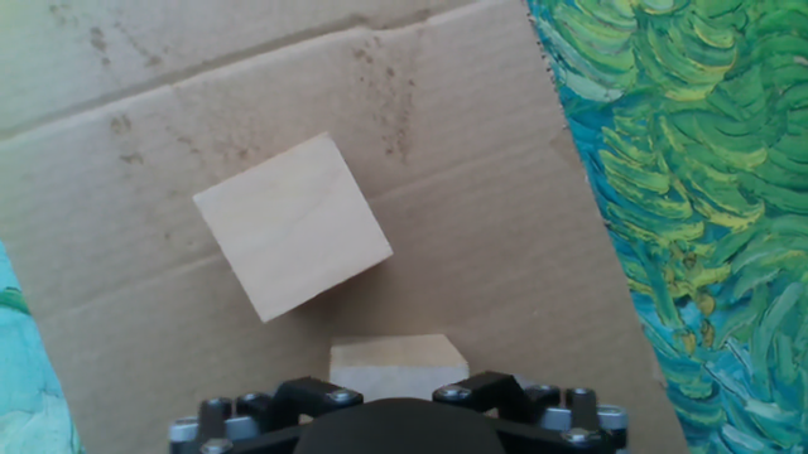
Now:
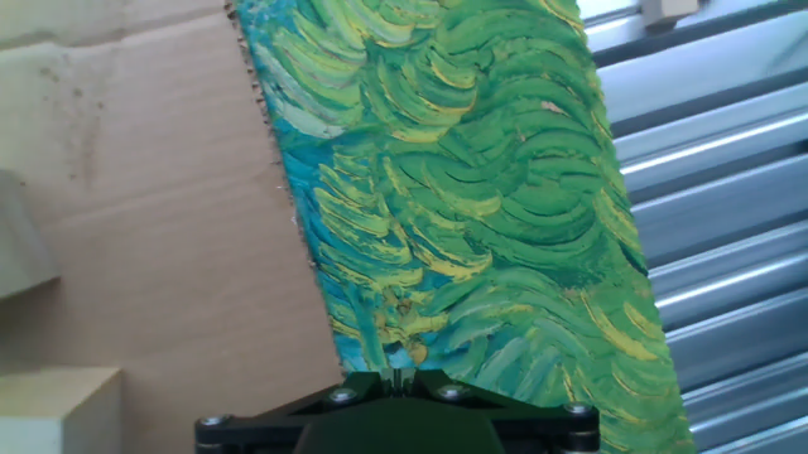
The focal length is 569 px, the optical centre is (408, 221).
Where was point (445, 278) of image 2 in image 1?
[724, 229]
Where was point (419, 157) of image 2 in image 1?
[691, 114]
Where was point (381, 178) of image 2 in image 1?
[659, 136]
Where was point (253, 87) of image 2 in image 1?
[542, 58]
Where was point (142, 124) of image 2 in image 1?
[448, 98]
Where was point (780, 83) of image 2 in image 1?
out of view
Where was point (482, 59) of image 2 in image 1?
[738, 21]
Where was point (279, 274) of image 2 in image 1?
[576, 234]
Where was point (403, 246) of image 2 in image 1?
[684, 201]
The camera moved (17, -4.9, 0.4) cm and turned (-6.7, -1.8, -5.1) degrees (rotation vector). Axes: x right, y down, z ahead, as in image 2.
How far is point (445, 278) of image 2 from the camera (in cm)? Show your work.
In image 1: (724, 229)
Lens distortion: small
Without the rotation = (724, 229) rotated by (6.7, 1.8, 5.1) degrees = (750, 191)
Shift in x = 750 - 445 = 305 px
Pixels from centre = 750 - 408 = 342 px
Depth = (focal length * move right - pixels from centre * move ahead) / shift = (569 * 17 - 342 * 0.4) / 305 = (9673 - 136.8) / 305 = 9536.2 / 305 = 31.3 cm
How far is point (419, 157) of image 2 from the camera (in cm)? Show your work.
In image 1: (691, 114)
Lens distortion: small
Without the rotation = (691, 114) rotated by (6.7, 1.8, 5.1) degrees = (734, 69)
Shift in x = 734 - 419 = 315 px
Pixels from centre = 734 - 408 = 326 px
Depth = (focal length * move right - pixels from centre * move ahead) / shift = (569 * 17 - 326 * 0.4) / 315 = (9673 - 130.4) / 315 = 9542.6 / 315 = 30.3 cm
